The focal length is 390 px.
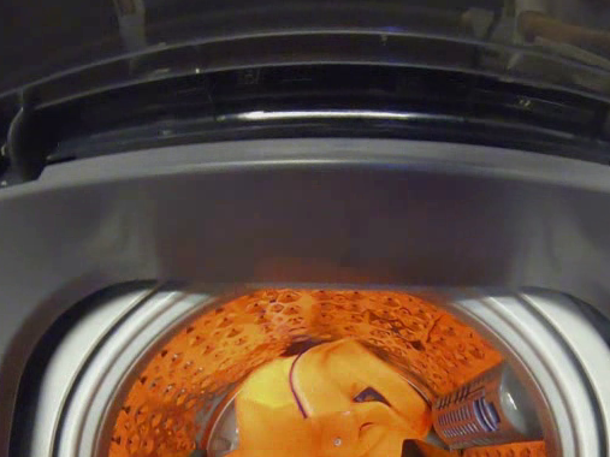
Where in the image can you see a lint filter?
(473, 413)

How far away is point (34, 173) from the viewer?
115 millimetres

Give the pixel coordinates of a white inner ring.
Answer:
(70, 407)

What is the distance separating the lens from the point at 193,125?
0.418 feet

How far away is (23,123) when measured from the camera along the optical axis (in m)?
0.108

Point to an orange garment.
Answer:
(311, 449)

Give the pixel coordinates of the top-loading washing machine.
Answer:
(365, 214)

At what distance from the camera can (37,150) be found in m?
0.118

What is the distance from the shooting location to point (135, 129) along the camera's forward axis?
5.04 inches
